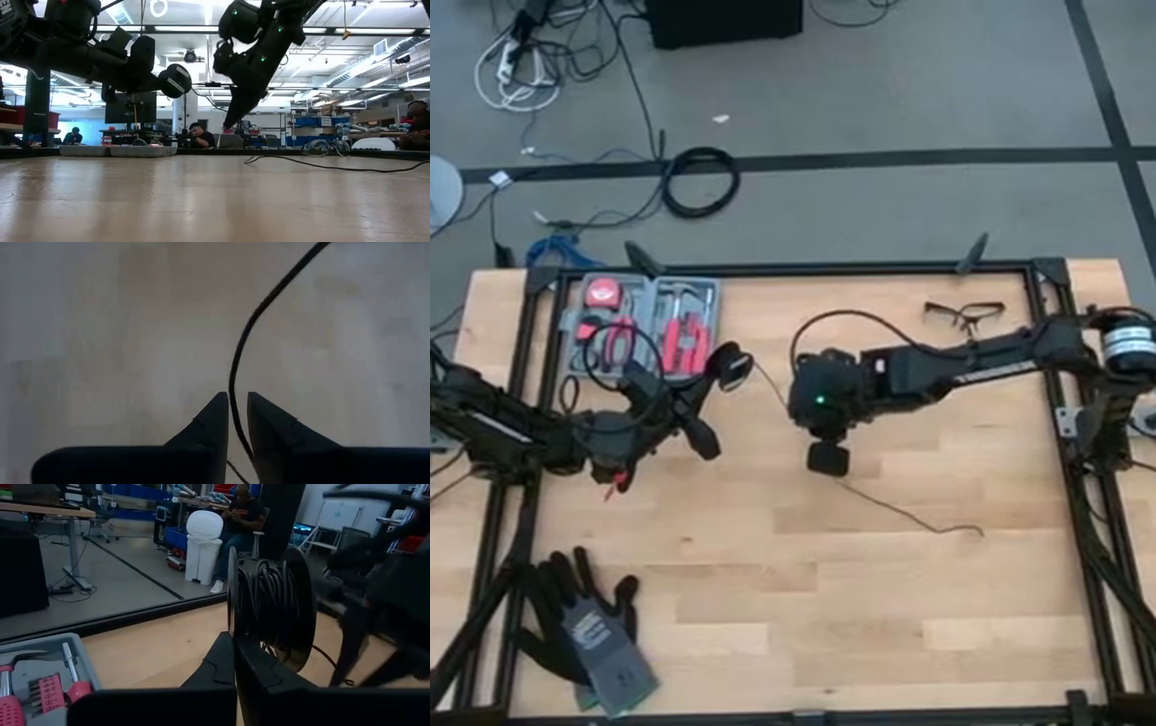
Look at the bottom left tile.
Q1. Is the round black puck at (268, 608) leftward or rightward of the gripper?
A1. right

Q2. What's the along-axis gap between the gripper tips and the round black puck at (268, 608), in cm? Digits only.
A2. 1.5

